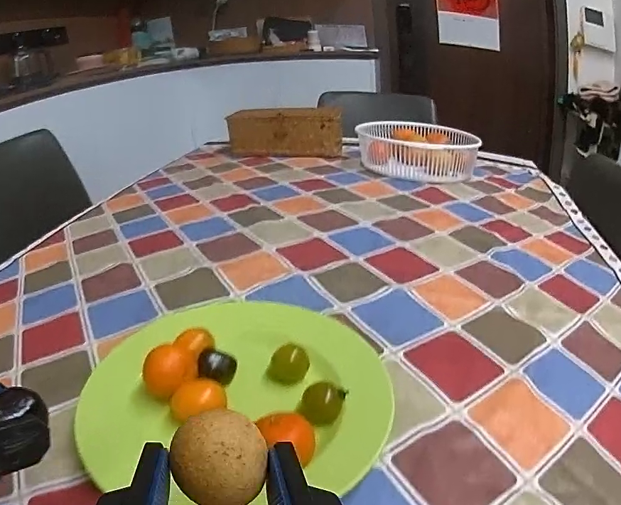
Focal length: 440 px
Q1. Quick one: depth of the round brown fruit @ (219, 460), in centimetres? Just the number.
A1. 10.2

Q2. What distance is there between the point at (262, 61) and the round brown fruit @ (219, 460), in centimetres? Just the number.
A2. 201.4

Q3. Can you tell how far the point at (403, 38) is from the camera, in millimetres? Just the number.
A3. 2108

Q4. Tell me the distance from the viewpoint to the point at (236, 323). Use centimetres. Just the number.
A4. 35.9

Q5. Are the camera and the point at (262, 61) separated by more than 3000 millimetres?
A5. no

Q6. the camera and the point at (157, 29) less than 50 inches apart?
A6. no

